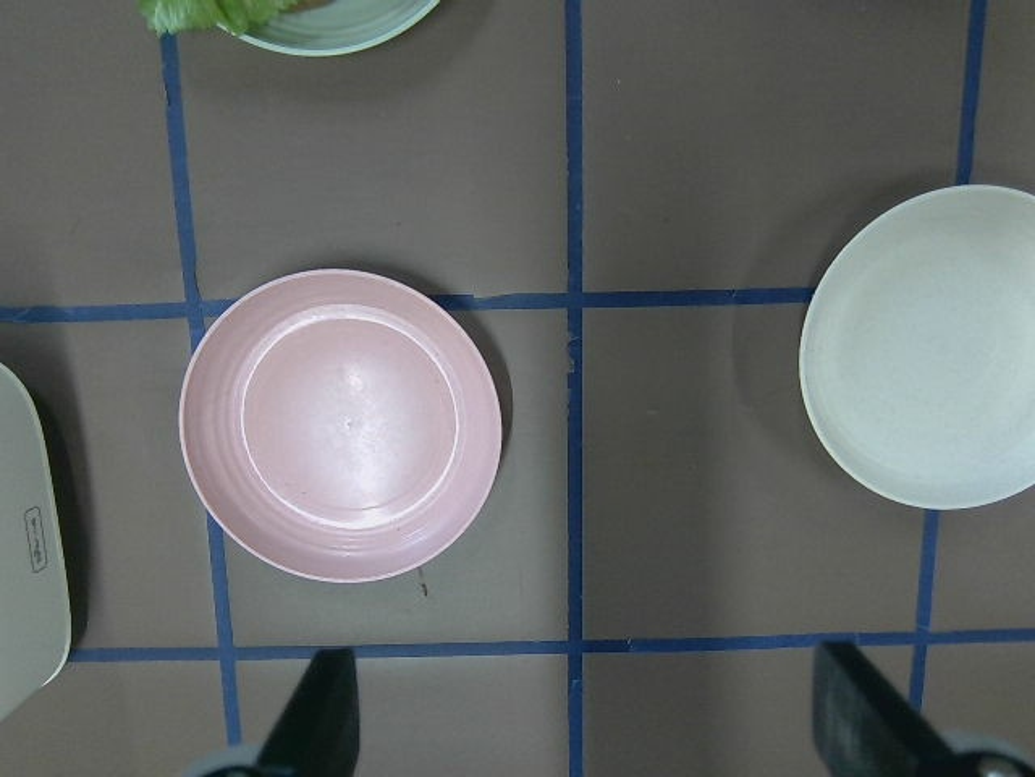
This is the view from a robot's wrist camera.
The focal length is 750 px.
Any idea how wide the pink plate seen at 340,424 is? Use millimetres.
205mm or so.
